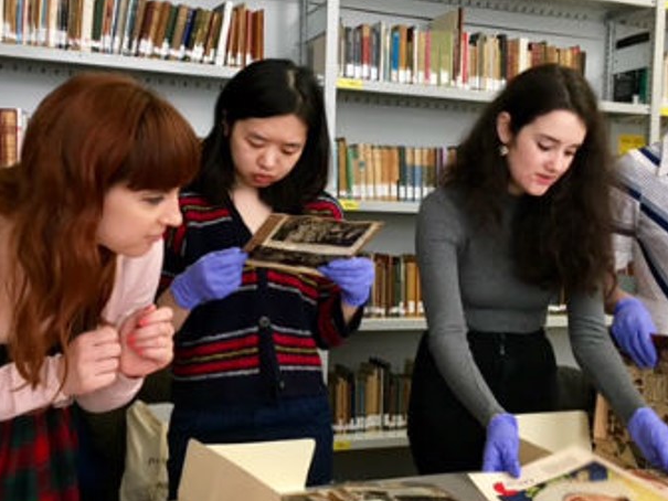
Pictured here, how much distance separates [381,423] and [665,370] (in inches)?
72.8

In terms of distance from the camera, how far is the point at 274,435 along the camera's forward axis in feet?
4.92

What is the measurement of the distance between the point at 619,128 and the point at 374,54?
1.37 m

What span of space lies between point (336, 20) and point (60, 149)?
2040 millimetres

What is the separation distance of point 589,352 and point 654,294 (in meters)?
0.34

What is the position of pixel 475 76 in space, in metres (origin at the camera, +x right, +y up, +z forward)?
(0.56, 0.69, 3.28)

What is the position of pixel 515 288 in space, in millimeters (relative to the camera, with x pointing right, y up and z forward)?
(362, -76, 1628)

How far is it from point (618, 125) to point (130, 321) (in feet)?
10.2

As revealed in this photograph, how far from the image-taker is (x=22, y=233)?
1100 millimetres

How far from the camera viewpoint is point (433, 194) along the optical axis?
1.64m

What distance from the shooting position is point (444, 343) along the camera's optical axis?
4.83 ft

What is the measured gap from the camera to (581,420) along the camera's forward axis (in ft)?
4.62

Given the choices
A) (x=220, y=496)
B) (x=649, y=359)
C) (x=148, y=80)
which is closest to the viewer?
(x=220, y=496)

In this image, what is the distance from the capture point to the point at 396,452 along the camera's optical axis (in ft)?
11.9

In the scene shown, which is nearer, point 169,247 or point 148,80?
point 169,247

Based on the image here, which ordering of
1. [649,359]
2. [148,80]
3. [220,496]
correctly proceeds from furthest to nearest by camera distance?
[148,80] → [649,359] → [220,496]

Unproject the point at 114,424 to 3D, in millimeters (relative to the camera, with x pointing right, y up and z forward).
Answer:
(-583, -462, 2173)

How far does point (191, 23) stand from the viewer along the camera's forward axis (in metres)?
2.88

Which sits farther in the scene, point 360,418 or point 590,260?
point 360,418

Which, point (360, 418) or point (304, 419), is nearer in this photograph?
point (304, 419)

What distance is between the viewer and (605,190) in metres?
1.64

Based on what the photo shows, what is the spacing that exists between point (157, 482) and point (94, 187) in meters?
1.07

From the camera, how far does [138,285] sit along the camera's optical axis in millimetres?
1302
